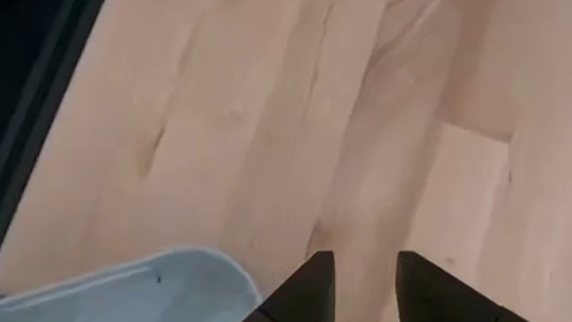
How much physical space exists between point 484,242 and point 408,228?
0.143 feet

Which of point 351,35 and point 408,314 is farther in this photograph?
point 351,35

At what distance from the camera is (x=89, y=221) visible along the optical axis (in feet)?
0.804

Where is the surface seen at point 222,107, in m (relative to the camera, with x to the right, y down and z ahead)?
(-0.034, -0.029, 0.255)

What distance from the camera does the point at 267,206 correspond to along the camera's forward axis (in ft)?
0.805

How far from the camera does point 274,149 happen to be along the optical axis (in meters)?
0.251

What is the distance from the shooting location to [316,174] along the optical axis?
24.8cm

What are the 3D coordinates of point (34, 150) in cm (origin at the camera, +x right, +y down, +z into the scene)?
(-13.1, -0.5, 25.1)

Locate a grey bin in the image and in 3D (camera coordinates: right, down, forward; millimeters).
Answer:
[94, 307], at (-97, 75, 235)

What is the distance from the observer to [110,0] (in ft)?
0.873

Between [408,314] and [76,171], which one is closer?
[408,314]

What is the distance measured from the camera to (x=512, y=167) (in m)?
0.247

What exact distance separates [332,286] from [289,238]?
0.156 m

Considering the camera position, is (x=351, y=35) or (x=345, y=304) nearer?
(x=345, y=304)

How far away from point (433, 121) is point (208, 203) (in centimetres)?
13.3

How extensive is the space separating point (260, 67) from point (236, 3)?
0.040m

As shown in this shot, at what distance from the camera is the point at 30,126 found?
25.3 cm

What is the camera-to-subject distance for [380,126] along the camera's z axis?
25.2 centimetres
